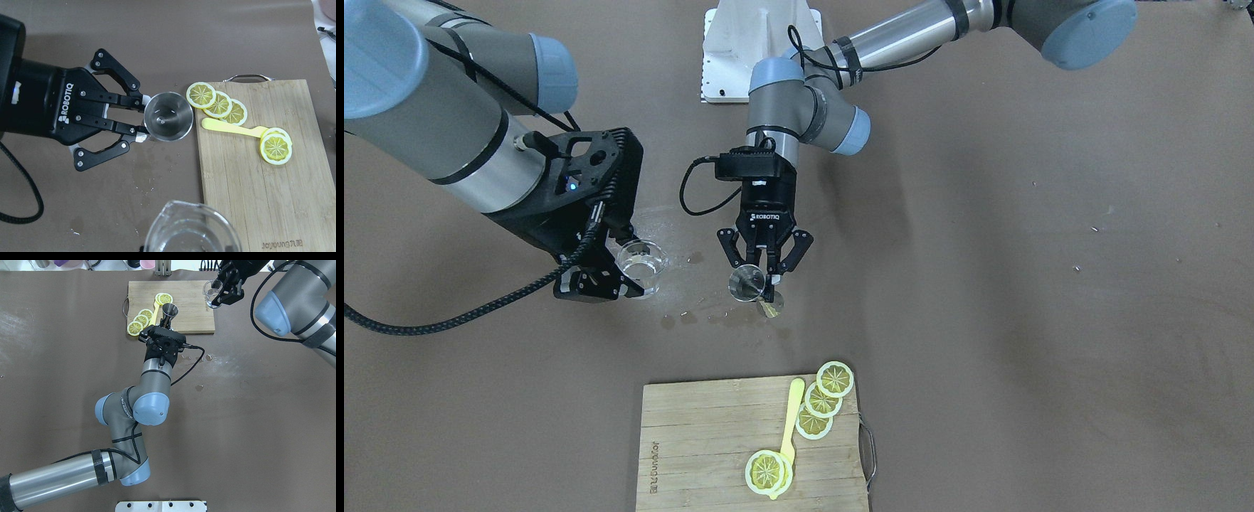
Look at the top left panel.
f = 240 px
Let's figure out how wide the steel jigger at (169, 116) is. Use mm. 49
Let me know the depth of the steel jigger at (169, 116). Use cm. 26.2
